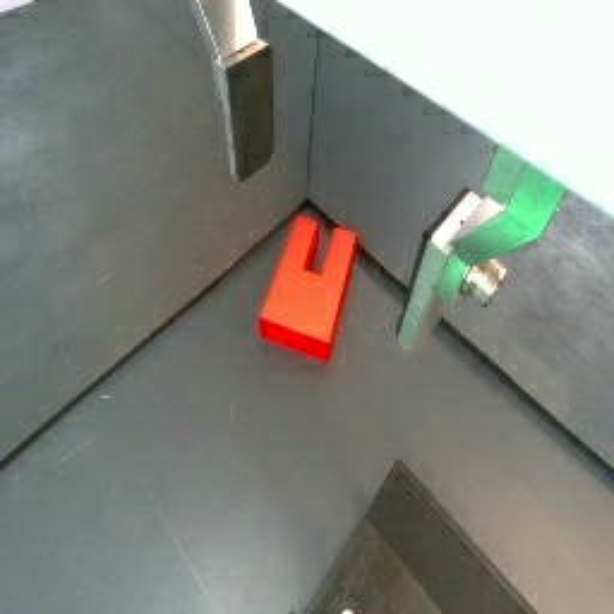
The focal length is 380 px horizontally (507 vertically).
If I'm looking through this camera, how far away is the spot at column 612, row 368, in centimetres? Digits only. 28
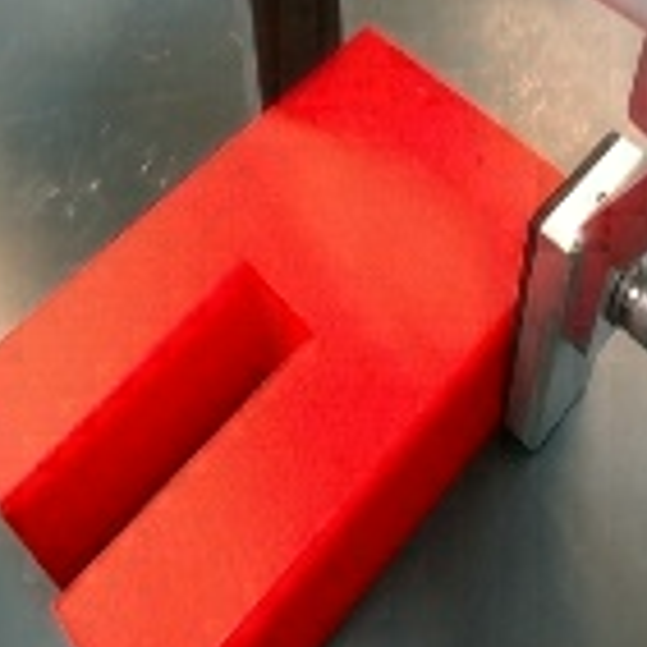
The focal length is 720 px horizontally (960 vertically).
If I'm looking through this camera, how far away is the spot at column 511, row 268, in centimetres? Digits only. 13
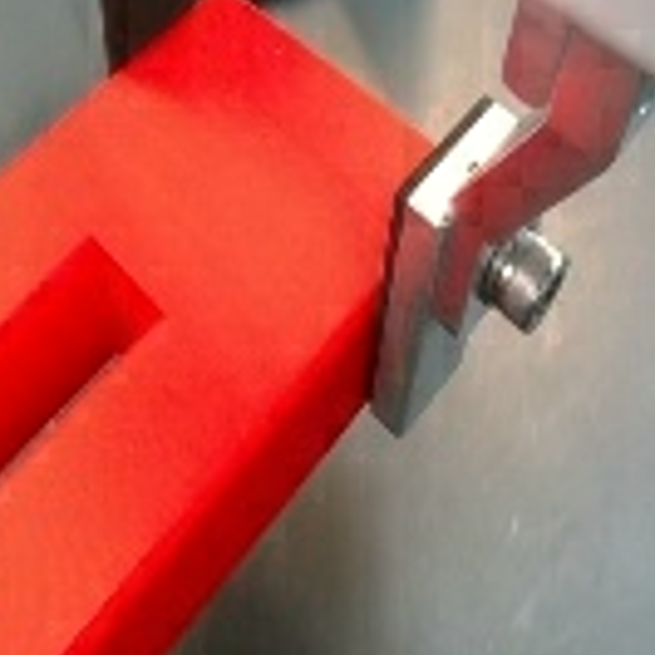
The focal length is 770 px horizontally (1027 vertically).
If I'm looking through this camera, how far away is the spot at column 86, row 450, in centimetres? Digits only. 11
